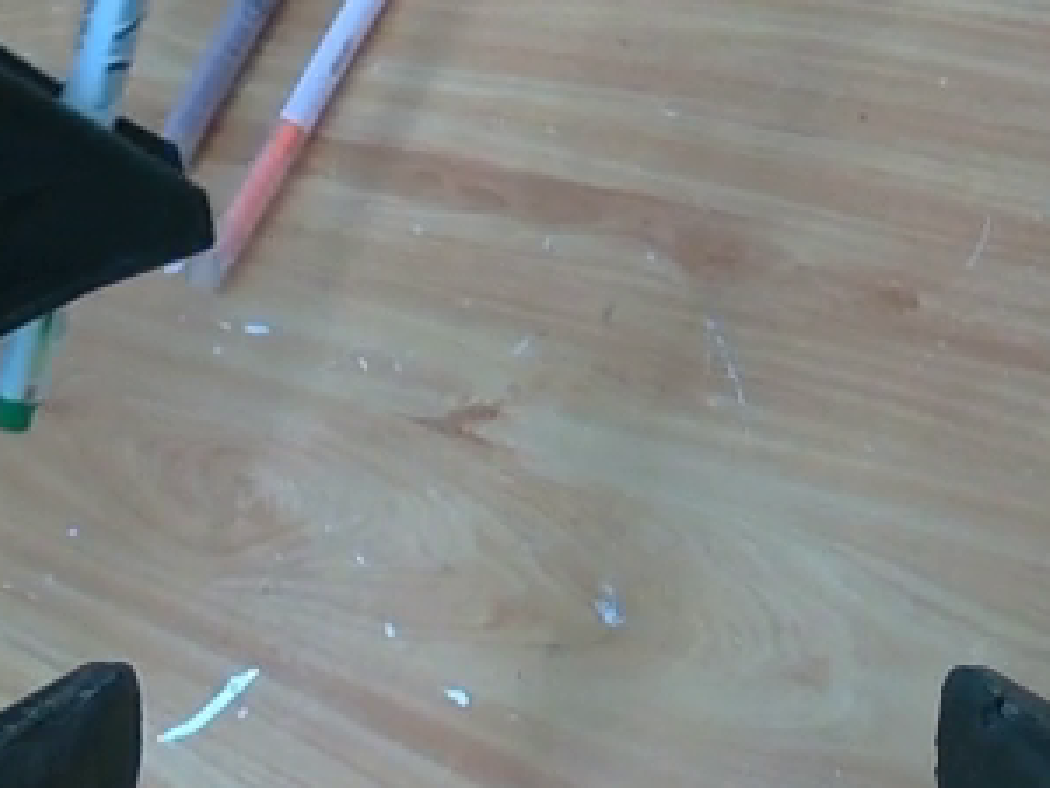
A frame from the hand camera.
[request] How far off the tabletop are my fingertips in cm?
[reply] 16.4
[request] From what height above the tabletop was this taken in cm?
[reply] 30.0
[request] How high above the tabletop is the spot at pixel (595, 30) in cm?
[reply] 0.0
